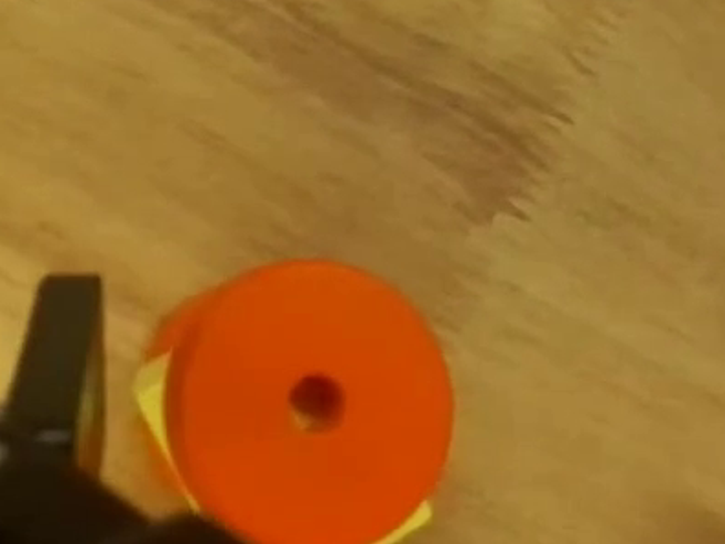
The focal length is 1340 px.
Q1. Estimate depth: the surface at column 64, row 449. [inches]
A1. 4.8 in

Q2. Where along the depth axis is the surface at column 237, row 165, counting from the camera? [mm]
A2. 217 mm

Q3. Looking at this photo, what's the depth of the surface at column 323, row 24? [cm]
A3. 22.3 cm

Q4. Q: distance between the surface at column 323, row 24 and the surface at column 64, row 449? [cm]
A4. 11.8 cm

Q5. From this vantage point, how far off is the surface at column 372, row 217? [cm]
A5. 22.5 cm

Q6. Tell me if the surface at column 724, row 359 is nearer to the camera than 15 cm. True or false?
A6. False

